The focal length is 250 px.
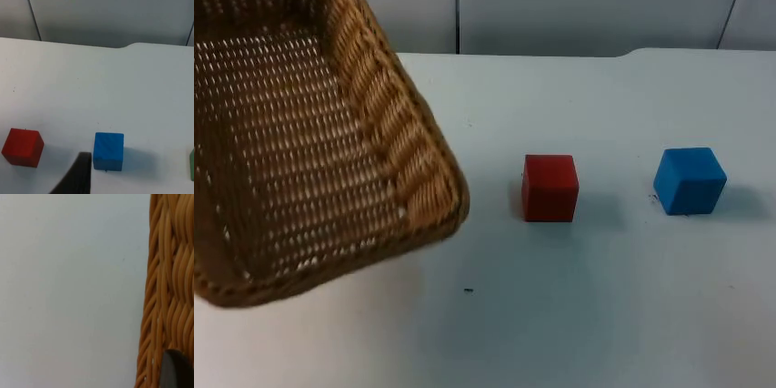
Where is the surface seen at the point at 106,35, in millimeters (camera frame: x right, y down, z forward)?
(26, -170, 690)

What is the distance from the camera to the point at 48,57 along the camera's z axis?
0.629m

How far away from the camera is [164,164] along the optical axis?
0.440m

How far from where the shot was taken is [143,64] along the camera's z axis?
601 millimetres

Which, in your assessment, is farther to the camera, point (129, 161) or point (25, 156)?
point (129, 161)

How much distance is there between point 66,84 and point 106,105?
11.2 cm

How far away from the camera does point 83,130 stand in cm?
49.0

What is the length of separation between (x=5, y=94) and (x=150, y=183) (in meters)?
0.362

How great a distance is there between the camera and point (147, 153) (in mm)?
455

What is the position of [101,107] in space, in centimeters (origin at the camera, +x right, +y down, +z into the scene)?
(0.9, 2.3, 52.4)

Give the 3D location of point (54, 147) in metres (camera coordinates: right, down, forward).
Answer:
(-0.081, 0.096, 0.471)

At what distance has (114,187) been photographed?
1.373 ft

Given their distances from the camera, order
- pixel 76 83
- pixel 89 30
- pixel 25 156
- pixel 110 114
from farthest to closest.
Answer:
pixel 89 30, pixel 76 83, pixel 110 114, pixel 25 156

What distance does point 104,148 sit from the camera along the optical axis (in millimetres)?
407

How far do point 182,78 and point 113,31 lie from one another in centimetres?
23.1

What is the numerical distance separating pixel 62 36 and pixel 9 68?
0.188 m

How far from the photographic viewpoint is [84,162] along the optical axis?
101 mm

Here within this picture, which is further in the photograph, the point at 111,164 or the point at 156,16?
the point at 156,16

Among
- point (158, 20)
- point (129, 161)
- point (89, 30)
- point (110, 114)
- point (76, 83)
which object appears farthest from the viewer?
point (89, 30)

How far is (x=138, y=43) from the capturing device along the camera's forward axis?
650 millimetres

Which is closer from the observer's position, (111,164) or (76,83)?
(111,164)

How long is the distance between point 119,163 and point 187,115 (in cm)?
19.3

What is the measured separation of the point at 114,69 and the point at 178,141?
22.6 centimetres
